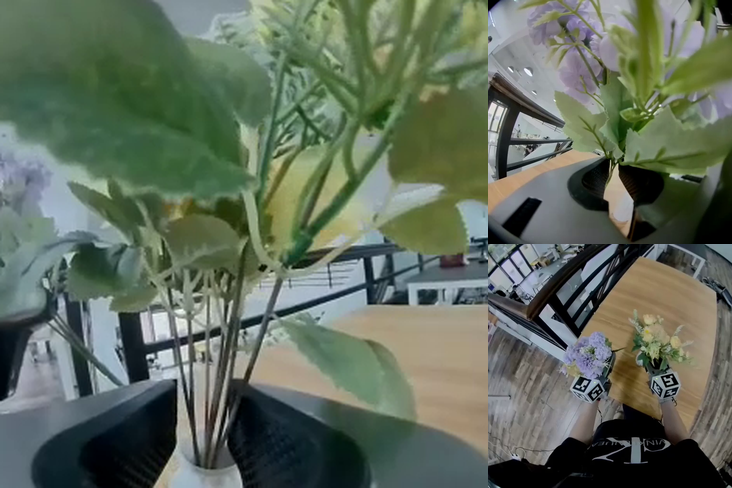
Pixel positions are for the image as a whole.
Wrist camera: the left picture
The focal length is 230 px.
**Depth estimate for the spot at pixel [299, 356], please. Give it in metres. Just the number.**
0.510

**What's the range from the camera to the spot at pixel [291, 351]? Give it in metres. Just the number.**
0.544

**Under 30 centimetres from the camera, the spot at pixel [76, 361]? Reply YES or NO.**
NO

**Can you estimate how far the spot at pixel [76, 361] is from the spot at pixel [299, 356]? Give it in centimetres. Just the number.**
57.2

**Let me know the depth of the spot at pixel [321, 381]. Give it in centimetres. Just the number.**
38.0

